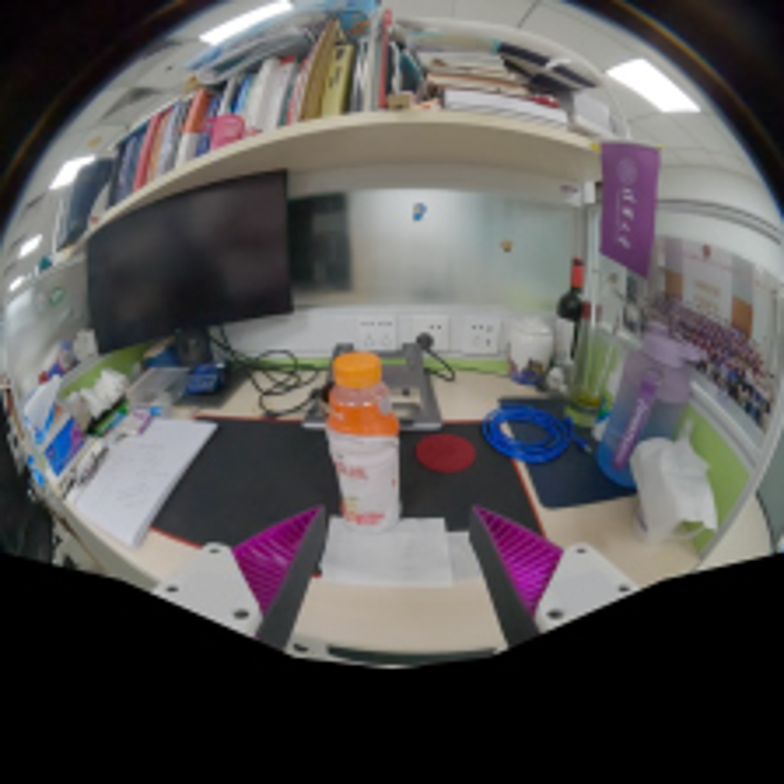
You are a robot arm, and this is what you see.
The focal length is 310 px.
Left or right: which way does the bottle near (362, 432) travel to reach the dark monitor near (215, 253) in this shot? left
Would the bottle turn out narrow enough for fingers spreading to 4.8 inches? yes
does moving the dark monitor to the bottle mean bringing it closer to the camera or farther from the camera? closer
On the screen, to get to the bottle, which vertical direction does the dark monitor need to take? down
